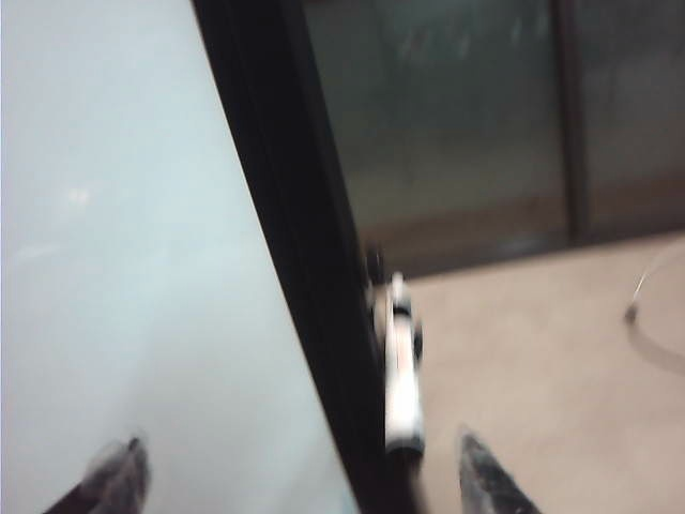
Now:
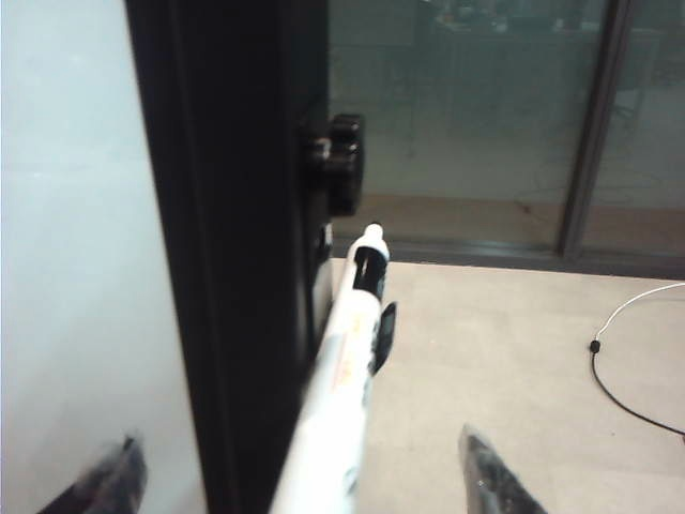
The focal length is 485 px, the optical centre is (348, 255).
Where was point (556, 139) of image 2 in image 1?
[542, 132]
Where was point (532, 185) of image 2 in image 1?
[532, 179]
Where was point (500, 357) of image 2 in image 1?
[543, 345]
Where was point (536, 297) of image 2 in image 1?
[564, 280]
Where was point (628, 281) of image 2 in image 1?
[649, 243]
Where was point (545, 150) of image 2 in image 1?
[535, 144]
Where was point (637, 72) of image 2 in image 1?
[600, 54]
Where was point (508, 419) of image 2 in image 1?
[565, 401]
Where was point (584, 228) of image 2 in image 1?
[592, 205]
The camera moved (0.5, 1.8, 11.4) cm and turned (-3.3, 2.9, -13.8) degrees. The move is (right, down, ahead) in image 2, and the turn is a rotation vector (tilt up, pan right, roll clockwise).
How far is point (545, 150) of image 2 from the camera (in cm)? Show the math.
Match in image 1: (535, 144)
Lens distortion: small
Without the rotation = (535, 144) rotated by (3.3, -2.9, 13.8) degrees = (534, 162)
Disparity in y = 162 − 150 = 12 px
Pixels from centre = 162 − 255 = -93 px
Depth = (focal length × move down − pixels from centre × move ahead) ÷ disparity = (485 × 1.8 − (-93) × 11.4) ÷ 12 = (873 − (-1060.2)) ÷ 12 = 1933.2 ÷ 12 = 161.1 cm
